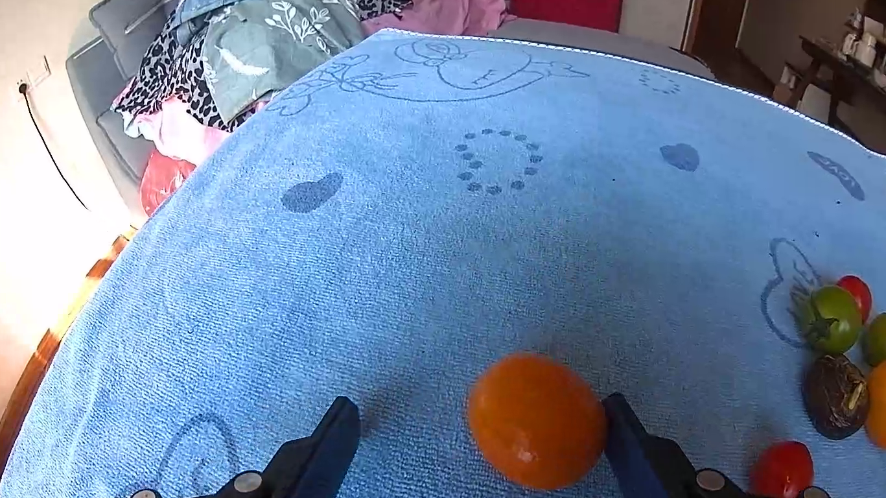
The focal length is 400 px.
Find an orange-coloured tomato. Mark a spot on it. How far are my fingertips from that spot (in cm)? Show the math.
Where the fingertips would meet: at (478, 400), depth ~ 13.1 cm
Orange-coloured tomato: at (535, 416), depth ~ 10.0 cm
Forward = object depth - fingertip depth = 10.0 - 13.1 = -3.1 cm
Right of the fingertips ~ 1.5 cm
Down from the fingertips ~ -0.3 cm
Total distance = sqrt(forward**2 + right**2 + down**2) = sqrt((-3.1)**2 + 1.5**2 + (-0.3)**2) = 3.5 cm
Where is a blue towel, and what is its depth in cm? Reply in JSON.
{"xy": [434, 208], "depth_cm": 19.2}
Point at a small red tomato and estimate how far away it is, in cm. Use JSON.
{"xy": [783, 469], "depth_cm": 9.7}
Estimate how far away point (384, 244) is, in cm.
17.6
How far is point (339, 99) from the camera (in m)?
0.272
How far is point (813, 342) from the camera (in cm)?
13.8
